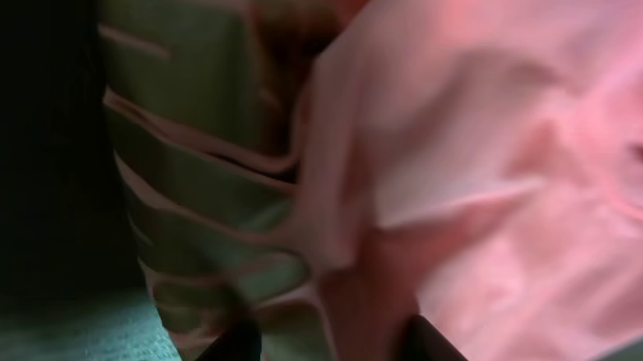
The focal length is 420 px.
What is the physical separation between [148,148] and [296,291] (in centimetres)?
4.6

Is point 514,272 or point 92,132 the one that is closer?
point 92,132

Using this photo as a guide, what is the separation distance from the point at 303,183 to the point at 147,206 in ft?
0.112

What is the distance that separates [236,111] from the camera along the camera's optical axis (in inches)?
3.39

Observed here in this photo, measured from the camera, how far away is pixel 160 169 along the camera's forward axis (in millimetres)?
87

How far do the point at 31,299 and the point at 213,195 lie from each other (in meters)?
0.048

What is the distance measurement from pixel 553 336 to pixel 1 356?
16.9 centimetres

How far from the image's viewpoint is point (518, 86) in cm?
10.8

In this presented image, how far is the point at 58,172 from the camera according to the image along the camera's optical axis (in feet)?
0.290

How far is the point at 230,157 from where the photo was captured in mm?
88

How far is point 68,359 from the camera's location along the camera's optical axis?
98 millimetres

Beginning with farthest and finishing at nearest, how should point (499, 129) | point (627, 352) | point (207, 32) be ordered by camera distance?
1. point (627, 352)
2. point (499, 129)
3. point (207, 32)

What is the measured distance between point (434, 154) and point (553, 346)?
0.336 ft

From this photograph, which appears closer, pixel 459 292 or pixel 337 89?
pixel 337 89

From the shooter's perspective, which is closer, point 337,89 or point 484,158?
point 337,89

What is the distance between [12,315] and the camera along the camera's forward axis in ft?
0.301

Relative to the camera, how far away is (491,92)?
10.5 centimetres

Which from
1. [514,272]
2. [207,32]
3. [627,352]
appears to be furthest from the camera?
[627,352]

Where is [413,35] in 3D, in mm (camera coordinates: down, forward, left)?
(-33, 93, -21)

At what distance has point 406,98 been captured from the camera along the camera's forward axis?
96mm

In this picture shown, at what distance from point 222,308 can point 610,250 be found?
140 millimetres

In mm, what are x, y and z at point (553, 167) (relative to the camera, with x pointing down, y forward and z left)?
(-4, 126, -71)

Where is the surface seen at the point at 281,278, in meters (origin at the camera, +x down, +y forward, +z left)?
(0.023, 0.096, 0.009)
